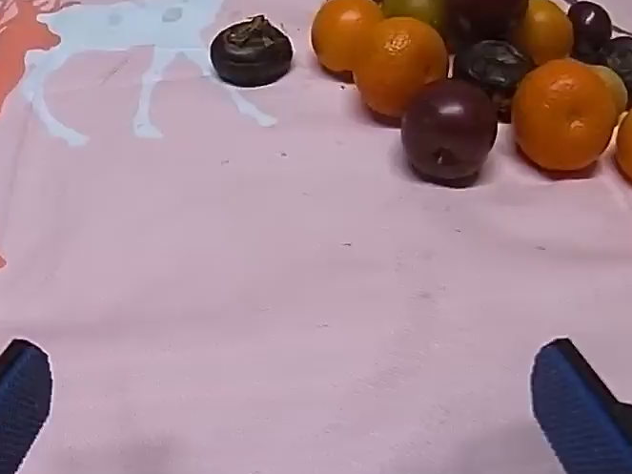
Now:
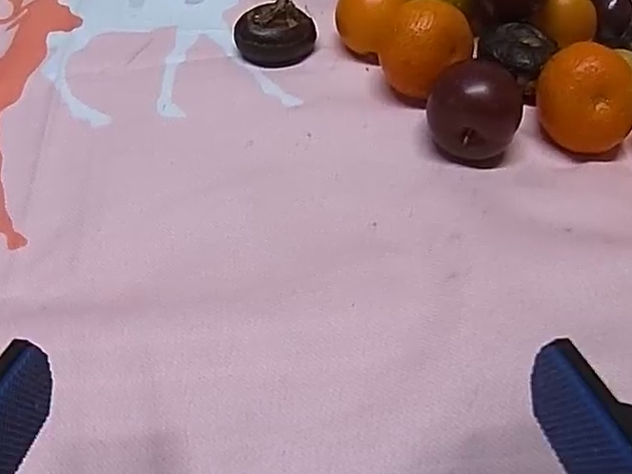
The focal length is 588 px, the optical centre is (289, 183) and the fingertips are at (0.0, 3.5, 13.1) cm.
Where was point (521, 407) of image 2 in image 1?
[497, 420]
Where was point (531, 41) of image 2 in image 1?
[507, 58]
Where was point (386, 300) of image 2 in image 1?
[356, 320]
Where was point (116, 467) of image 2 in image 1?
out of view
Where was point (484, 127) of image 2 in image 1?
[459, 147]
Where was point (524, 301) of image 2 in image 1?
[497, 318]
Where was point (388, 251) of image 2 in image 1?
[361, 269]
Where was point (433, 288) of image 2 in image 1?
[406, 306]
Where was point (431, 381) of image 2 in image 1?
[401, 399]
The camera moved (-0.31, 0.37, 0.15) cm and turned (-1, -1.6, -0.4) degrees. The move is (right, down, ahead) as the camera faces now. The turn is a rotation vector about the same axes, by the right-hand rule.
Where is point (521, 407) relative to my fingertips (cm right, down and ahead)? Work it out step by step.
In image 1: (497, 420)
Lens distortion: too large to triangulate
Depth by eye ≈ 14.5 cm
Right of the camera ≈ 6.4 cm
Down from the camera ≈ 6.2 cm
From the fingertips = (right, down, depth) − fingertips = (6.4, 6.2, 14.5) − (0.0, 3.5, 13.1) = (6.4, 2.7, 1.4) cm
Between the fingers? no
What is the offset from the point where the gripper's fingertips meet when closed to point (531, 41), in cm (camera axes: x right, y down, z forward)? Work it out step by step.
In image 1: (507, 58)
Lens distortion: too large to triangulate
Depth by eye ≈ 24.8 cm
Right of the camera ≈ 11.1 cm
Down from the camera ≈ -6.5 cm
From the fingertips = (right, down, depth) − fingertips = (11.1, -6.5, 24.8) − (0.0, 3.5, 13.1) = (11.1, -10.0, 11.7) cm
Between the fingers? no
